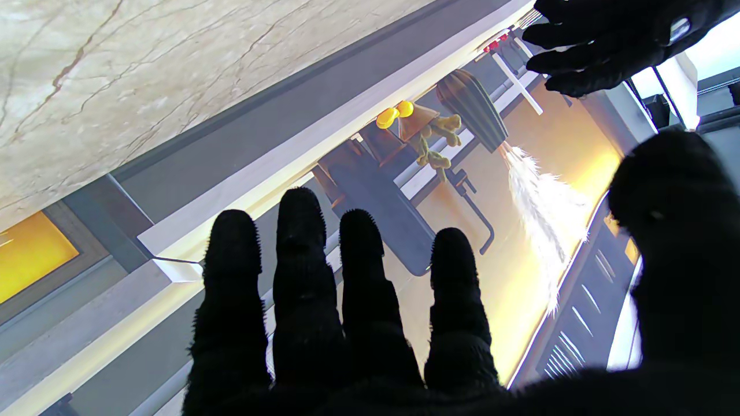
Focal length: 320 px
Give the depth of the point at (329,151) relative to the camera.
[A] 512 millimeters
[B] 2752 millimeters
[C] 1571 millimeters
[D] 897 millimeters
A
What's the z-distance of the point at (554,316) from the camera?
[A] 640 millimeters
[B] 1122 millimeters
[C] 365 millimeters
A
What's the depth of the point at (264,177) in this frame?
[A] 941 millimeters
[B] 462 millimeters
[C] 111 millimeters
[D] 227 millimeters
B
